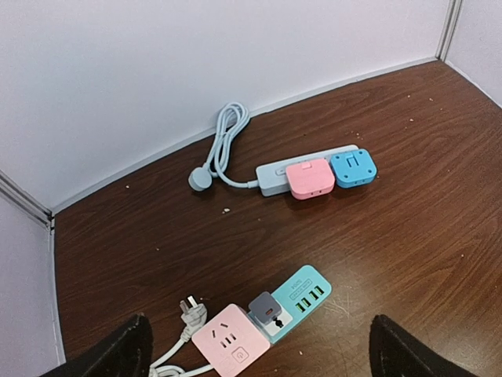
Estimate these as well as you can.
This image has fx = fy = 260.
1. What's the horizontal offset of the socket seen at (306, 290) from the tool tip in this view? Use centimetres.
right 5.6 centimetres
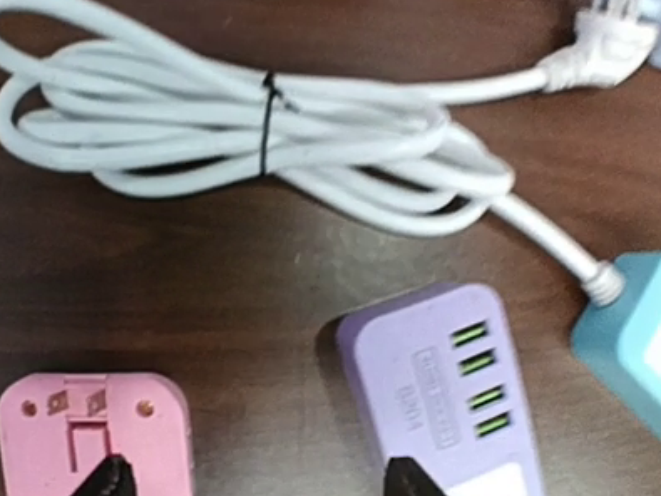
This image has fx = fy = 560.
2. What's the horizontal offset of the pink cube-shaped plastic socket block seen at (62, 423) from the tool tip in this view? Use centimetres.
left 6.4 centimetres
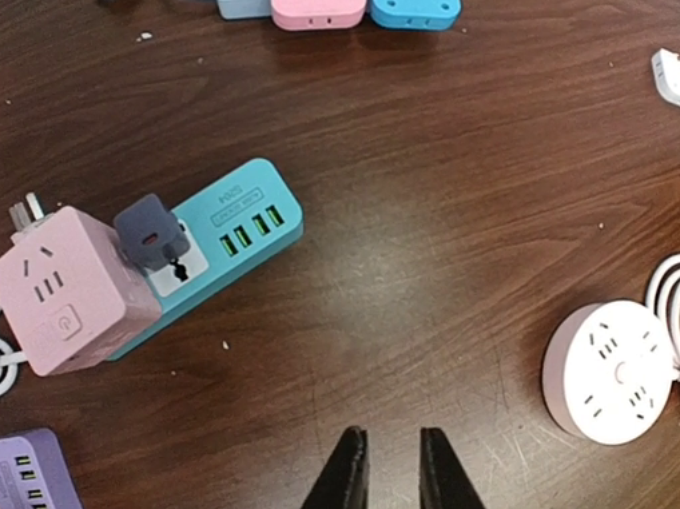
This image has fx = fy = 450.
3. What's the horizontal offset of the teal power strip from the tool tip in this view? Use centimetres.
left 8.4 centimetres
